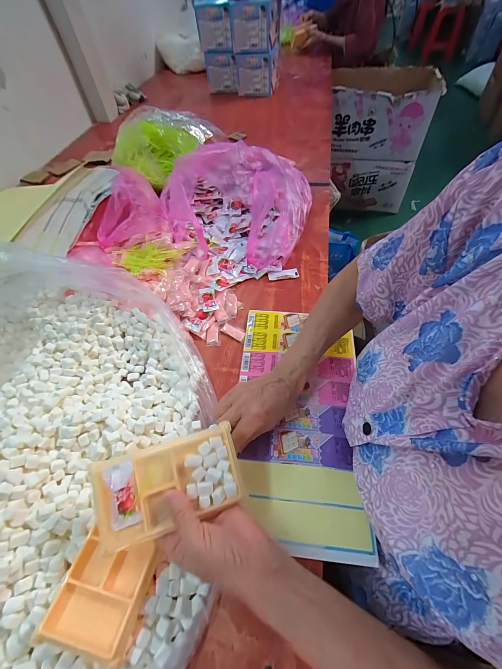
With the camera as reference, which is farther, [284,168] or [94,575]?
[284,168]

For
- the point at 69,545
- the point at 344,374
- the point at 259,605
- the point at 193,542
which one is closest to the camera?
the point at 259,605

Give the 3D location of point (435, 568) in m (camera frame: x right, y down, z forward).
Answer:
(0.132, 0.167, 0.202)

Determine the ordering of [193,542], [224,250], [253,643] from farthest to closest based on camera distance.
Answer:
[224,250], [253,643], [193,542]

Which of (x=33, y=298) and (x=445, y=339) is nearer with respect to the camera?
(x=445, y=339)

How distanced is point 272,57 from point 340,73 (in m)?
0.618

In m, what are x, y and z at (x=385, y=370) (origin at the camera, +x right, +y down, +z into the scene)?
(0.137, 0.037, 0.291)

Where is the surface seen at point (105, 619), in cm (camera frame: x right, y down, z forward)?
(-13.1, 25.6, 25.5)

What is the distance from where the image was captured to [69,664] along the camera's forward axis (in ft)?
0.822

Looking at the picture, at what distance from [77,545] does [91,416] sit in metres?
0.137

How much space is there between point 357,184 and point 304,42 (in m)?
0.846

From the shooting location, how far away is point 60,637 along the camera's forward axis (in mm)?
240

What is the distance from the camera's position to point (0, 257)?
1.400ft

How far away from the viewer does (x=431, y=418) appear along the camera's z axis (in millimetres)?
232

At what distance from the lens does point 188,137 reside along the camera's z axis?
626mm

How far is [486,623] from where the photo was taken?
168mm

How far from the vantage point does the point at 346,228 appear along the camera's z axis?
1876 millimetres

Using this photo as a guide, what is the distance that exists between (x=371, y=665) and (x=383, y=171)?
2.002 m

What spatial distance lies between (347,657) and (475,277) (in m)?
0.292

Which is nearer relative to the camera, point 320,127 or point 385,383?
point 385,383

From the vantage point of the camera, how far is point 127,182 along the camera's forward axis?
604 mm

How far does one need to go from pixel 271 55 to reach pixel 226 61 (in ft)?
0.782

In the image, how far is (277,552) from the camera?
0.247 metres
